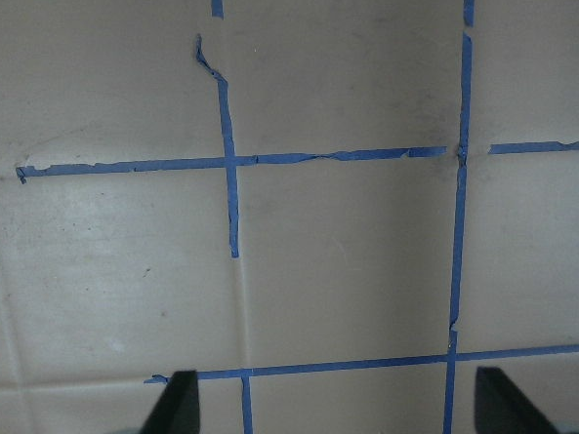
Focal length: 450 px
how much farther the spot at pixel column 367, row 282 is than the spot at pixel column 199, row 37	7 centimeters
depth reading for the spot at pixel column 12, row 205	45 centimeters
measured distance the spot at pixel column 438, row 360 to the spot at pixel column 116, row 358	36 centimeters
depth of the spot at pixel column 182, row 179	45 centimeters
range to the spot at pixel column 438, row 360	52 centimeters
